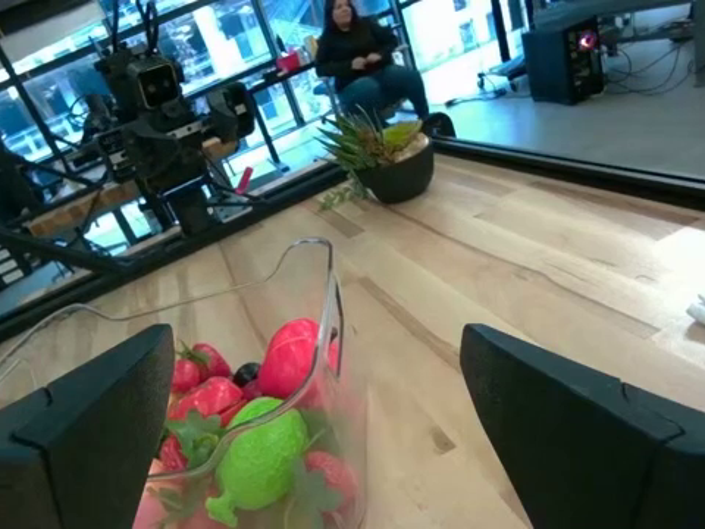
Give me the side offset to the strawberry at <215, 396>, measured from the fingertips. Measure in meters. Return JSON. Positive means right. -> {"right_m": -0.055}
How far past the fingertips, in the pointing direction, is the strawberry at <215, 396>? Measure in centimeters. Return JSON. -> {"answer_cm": 16.0}
